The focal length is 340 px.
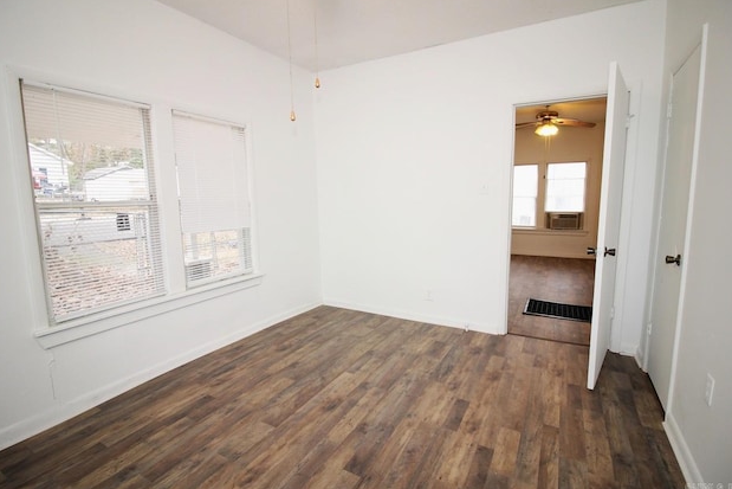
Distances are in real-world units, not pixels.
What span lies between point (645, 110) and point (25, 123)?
4330mm

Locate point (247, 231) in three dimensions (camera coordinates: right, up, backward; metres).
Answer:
(-1.21, 0.13, -3.49)

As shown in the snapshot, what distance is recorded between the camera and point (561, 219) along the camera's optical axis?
7.26 m

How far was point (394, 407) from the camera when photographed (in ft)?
7.63

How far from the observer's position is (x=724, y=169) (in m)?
1.50

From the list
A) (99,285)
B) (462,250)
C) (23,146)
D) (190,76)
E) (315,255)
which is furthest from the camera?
(315,255)

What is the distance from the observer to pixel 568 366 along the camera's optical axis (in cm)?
282

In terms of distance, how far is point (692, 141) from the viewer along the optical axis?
1960mm

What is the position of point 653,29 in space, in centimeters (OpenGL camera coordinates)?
(223, 167, -265)

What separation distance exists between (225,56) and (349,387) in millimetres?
3063

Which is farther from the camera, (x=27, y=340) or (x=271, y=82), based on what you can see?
(x=271, y=82)

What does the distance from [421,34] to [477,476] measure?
345 centimetres

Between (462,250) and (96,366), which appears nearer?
(96,366)

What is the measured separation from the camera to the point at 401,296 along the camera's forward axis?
401cm

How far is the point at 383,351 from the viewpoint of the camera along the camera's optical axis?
10.4 feet

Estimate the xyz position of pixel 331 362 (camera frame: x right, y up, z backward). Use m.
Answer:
(-0.30, -1.02, -2.97)

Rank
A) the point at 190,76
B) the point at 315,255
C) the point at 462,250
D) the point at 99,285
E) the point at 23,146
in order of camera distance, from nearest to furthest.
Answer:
the point at 23,146
the point at 99,285
the point at 190,76
the point at 462,250
the point at 315,255

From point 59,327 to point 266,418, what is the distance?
4.70 ft

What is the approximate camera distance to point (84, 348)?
232cm

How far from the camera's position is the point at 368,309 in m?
4.24

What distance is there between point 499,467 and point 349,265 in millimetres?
2838

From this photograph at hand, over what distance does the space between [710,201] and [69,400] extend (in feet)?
12.6

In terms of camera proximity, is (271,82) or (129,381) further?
(271,82)
